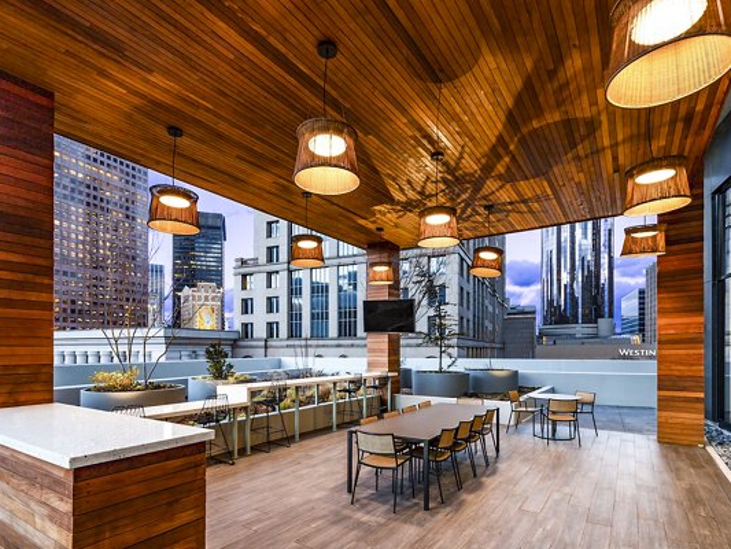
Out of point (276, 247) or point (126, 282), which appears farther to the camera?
point (276, 247)

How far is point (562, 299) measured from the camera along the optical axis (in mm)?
79443

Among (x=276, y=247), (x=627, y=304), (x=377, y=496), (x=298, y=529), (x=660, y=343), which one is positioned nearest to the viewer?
(x=298, y=529)

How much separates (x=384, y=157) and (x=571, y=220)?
14.1ft

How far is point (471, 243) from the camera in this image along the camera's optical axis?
3259 centimetres

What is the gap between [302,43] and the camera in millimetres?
3154

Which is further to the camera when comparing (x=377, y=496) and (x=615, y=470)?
(x=615, y=470)

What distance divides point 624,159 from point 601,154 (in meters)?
0.37

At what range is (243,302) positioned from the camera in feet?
108

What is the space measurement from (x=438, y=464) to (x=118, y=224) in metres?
7.41

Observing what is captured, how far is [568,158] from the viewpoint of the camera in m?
5.18

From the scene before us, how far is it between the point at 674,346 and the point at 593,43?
528cm

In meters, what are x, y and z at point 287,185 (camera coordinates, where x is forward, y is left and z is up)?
(6.03, 1.06, 1.20)

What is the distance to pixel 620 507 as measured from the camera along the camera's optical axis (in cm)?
425

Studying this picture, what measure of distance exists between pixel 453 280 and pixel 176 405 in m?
22.1

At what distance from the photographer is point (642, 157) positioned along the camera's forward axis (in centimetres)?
511

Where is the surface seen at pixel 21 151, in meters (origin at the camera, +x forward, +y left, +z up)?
(3.45, 2.71, 0.97)

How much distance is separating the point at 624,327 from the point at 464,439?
56.8m

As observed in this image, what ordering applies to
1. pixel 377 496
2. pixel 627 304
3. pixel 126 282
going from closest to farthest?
pixel 377 496 → pixel 126 282 → pixel 627 304

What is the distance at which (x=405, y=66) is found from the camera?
3450mm

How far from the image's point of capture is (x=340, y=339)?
29511 mm

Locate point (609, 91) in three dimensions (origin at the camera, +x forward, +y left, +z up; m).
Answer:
(2.01, -1.07, 0.81)
